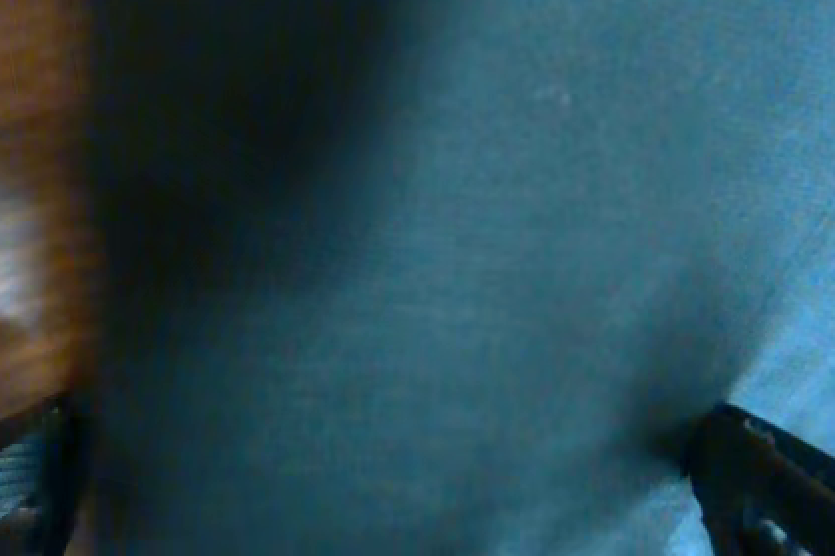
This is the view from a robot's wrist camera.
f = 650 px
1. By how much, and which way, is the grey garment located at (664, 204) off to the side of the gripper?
It's 5.0 centimeters right.
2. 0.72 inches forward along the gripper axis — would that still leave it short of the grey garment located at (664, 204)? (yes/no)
yes
